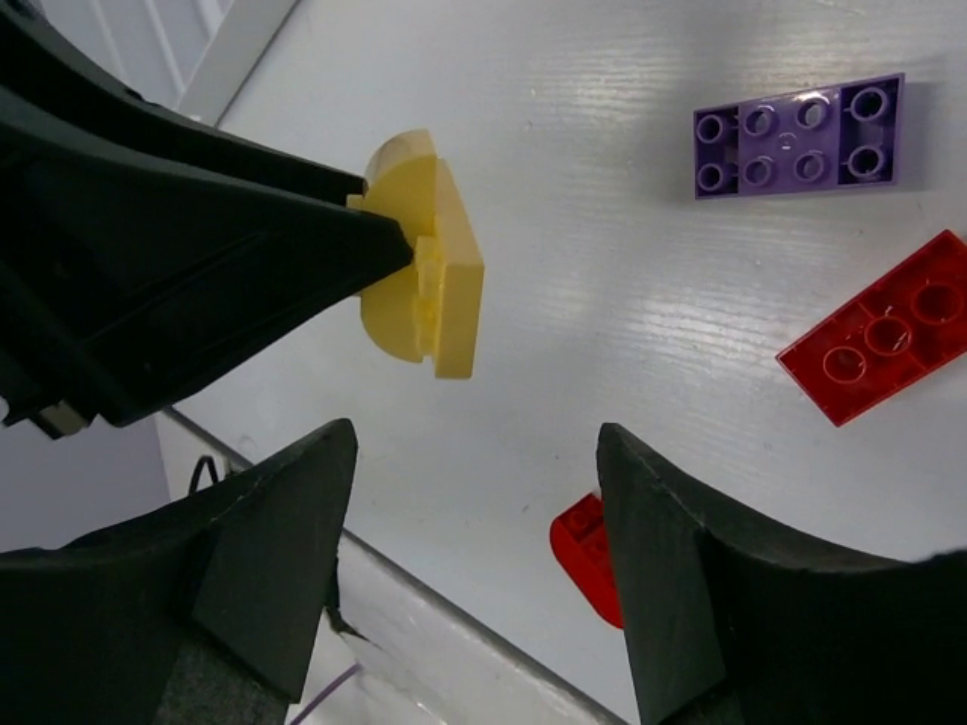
If the image is read out row by row starting from the top, is the yellow lego located at (417, 313) reached before the purple lego located at (831, 136)? no
If the yellow lego located at (417, 313) were knocked directly away from the red lego located at (901, 328), would it slide toward the left or right edge of the picture? left
If I want a cropped picture showing the yellow lego located at (417, 313) without the purple lego located at (831, 136), should I cut from the right or left side? right
With y measured upward from the image's bottom edge, is the y of the purple lego located at (831, 136) greater than the y of the yellow lego located at (417, 313)? yes
To keep the red lego located at (901, 328) in the shot while discarding one half, right or left, which half goes? left
